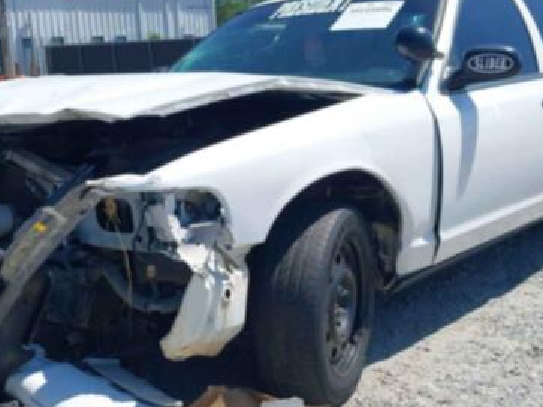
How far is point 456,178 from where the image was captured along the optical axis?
365 centimetres

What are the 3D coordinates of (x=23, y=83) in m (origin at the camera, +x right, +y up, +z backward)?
(-1.10, 0.53, -3.48)

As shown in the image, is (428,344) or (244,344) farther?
(428,344)

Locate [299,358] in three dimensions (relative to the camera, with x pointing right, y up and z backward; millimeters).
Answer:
(104, -565, -2868)

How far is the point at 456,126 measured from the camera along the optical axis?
3642mm

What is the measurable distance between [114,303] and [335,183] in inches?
40.3

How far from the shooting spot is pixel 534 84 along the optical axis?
4322mm

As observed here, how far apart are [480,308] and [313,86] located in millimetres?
1886

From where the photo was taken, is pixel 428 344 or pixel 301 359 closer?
pixel 301 359

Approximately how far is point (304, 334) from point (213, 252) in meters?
0.50

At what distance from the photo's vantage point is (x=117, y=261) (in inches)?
109

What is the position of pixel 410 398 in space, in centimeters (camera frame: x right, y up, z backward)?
(59, -82, -332)

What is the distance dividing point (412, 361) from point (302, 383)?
0.95m

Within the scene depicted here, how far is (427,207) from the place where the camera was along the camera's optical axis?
3.48 metres

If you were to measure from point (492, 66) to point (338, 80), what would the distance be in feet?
2.30

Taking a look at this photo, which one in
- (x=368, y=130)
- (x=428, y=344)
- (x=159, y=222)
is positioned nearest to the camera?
(x=159, y=222)

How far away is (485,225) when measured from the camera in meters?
3.92

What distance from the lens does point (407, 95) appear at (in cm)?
352

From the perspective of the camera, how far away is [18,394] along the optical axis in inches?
99.9

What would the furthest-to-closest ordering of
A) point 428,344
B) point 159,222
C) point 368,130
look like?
point 428,344, point 368,130, point 159,222

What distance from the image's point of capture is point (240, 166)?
269 cm

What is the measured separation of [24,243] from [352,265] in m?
1.34

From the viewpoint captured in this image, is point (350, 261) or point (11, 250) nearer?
point (11, 250)
